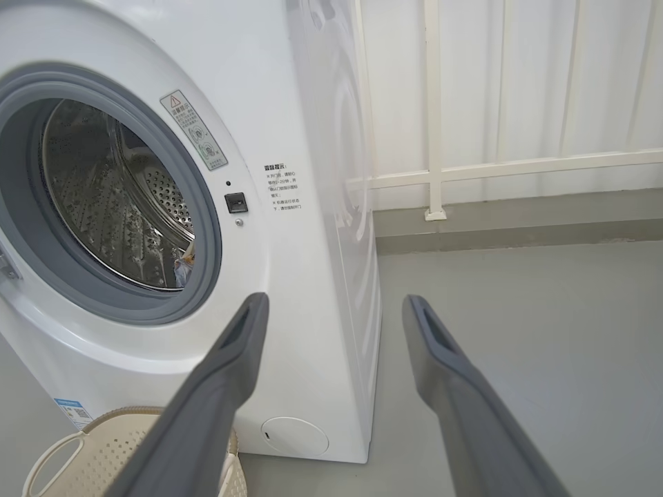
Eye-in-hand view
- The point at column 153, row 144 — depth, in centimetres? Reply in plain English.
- The estimated depth of the point at column 153, row 144 from the camera is 33.9 cm.
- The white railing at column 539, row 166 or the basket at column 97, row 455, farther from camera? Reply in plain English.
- Out of the white railing at column 539, row 166 and the basket at column 97, row 455, the one further from the camera is the white railing.
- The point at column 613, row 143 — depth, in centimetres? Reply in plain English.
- The point at column 613, row 143 lies at roughly 100.0 cm from the camera.
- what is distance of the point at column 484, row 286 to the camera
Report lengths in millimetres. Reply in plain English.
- The camera sees the point at column 484, row 286 at a depth of 902 mm.
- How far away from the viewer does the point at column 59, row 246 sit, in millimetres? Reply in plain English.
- The distance from the camera to the point at column 59, row 246 is 496 mm.
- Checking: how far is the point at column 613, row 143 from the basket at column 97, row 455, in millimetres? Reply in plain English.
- The vector from the point at column 613, row 143 to the basket at column 97, row 455 has a length of 1480 mm.
